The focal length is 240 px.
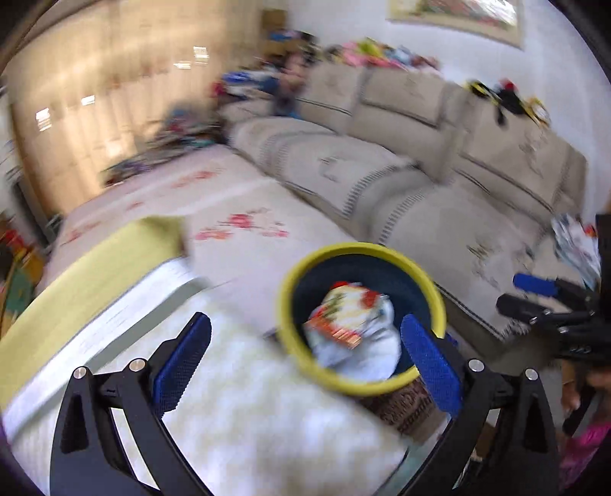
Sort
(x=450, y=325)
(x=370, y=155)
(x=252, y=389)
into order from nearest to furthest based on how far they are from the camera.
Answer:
(x=252, y=389) < (x=450, y=325) < (x=370, y=155)

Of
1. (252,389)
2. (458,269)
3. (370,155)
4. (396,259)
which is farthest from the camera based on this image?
(370,155)

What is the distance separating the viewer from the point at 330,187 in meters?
1.019

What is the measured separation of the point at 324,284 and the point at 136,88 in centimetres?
265.9

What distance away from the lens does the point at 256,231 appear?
1115 millimetres

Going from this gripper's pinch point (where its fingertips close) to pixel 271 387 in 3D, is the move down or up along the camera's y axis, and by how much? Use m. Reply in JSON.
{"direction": "down", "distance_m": 0.086}

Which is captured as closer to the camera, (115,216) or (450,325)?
(450,325)

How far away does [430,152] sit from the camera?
3.451ft

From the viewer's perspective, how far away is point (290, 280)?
0.322m

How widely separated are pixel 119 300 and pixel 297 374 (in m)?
0.239

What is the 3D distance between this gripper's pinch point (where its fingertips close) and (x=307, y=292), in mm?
231

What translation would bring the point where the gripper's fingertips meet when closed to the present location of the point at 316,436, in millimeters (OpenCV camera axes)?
(11, 119, 21)

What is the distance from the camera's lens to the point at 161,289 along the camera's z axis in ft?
0.811

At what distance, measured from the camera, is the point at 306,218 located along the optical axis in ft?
3.875

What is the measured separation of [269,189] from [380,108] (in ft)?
2.904

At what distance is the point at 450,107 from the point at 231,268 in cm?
137.9

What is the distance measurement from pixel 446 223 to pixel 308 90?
1609mm

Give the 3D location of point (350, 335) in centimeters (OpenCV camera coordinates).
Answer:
(5.9, 10.5, 27.9)

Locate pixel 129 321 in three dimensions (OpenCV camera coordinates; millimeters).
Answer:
(-206, 82, 214)

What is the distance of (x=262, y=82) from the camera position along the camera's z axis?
65.42 inches

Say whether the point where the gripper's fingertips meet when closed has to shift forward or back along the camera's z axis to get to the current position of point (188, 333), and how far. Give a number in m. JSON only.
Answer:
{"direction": "back", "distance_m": 0.044}

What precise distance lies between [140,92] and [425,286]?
9.103 feet

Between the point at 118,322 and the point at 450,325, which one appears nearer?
the point at 118,322

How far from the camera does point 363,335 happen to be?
295 millimetres

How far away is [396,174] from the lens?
972 mm

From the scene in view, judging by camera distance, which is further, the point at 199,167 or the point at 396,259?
the point at 199,167

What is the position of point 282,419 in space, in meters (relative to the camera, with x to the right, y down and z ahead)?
(-0.018, 0.142, 0.162)
